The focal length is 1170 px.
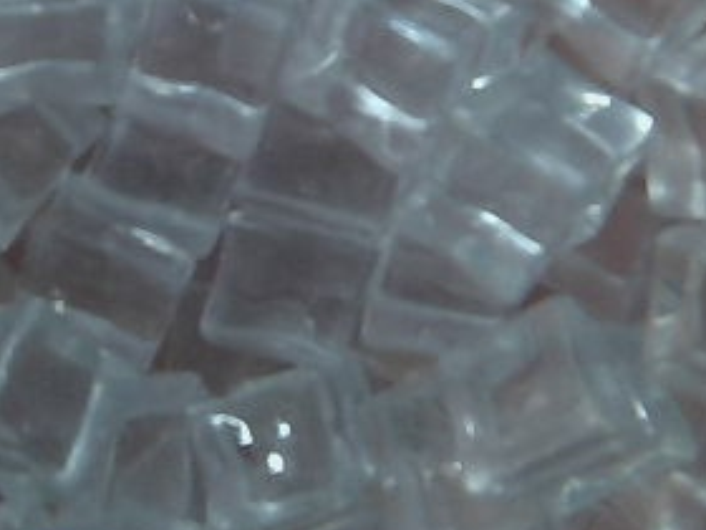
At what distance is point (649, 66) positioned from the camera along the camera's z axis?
0.161 metres

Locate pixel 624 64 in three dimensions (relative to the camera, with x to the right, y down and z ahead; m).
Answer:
(0.037, -0.027, 0.163)

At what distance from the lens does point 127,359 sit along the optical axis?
0.164m

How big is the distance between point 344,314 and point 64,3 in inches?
2.32

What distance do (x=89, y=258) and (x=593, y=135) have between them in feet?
0.233

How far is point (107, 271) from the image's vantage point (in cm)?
16.3

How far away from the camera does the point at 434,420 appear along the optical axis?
0.166 metres

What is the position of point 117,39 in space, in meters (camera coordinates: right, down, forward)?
(-0.033, -0.032, 0.160)

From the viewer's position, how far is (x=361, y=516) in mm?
165

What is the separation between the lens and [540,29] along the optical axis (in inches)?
6.41

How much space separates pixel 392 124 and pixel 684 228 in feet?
0.135

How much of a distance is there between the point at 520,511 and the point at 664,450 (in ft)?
0.068

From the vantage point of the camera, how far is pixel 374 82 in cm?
16.2

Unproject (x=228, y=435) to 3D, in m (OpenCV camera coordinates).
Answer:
(-0.018, 0.024, 0.166)

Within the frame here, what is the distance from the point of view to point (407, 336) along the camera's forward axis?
0.168m

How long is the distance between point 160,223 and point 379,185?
1.23 inches

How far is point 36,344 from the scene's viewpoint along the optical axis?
16.1 centimetres

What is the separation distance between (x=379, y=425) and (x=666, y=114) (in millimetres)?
58
